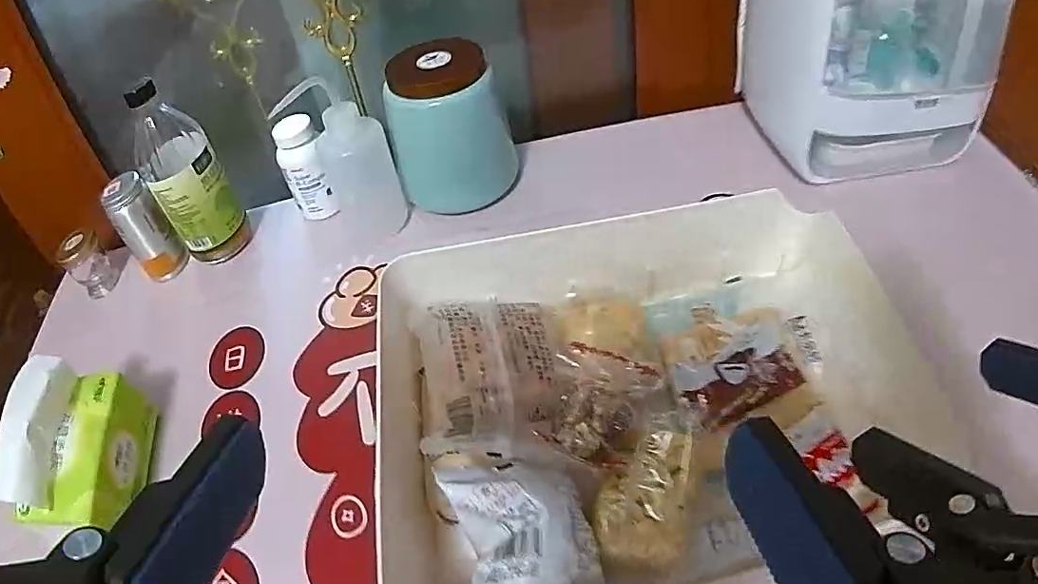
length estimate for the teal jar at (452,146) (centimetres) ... 15.6
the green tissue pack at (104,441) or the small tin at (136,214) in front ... green tissue pack
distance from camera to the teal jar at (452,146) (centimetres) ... 48.8
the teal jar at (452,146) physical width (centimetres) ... 9.9
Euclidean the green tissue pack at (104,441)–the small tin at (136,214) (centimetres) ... 23.8
